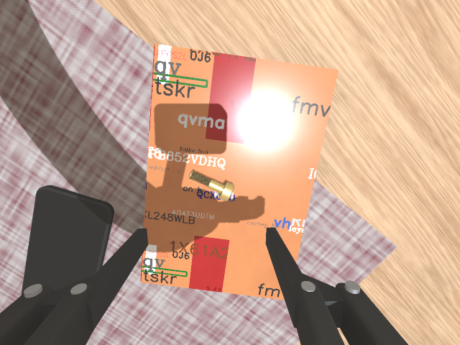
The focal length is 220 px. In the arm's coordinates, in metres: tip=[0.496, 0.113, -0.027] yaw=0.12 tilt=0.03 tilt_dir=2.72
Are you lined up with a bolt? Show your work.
Bolt: pixel (214, 185)
Spot straight below the gripper: (215, 197)
Offset right in the image ≈ 0.000 m
Offset up in the image ≈ 0.014 m
Image right, in the arm's axes = (cos(yaw), sin(yaw)) = (cos(0.12), sin(0.12)) = (0.993, 0.120)
Image up, in the arm's axes = (-sin(yaw), cos(yaw)) = (-0.120, 0.993)
Move = offset right × image right + offset up × image up = 0.000 × (0.993, 0.120) + 0.014 × (-0.120, 0.993) = (-0.002, 0.014) m
Target = tip + move = (0.496, 0.113) + (-0.002, 0.014) = (0.494, 0.127) m
Distance to move = √((-0.002)² + 0.014²) = 0.014 m
Lined up (within 0.02 m)? 0.014 < 0.02, so yes
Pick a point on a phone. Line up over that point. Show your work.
Phone: pixel (66, 238)
Spot straight below the gripper: (215, 197)
Offset right in the image ≈ -0.146 m
Offset up in the image ≈ -0.045 m
Image right, in the arm's axes = (cos(yaw), sin(yaw)) = (cos(0.12), sin(0.12)) = (0.993, 0.120)
Image up, in the arm's axes = (-sin(yaw), cos(yaw)) = (-0.120, 0.993)
Move = offset right × image right + offset up × image up = -0.146 × (0.993, 0.120) + (-0.045) × (-0.120, 0.993) = (-0.140, -0.062) m
Target = tip + move = (0.496, 0.113) + (-0.140, -0.062) = (0.356, 0.051) m
Distance to move = √((-0.140)² + (-0.062)²) = 0.153 m
Lined up before the move (within 0.02 m)? 0.153 ≥ 0.02, so no
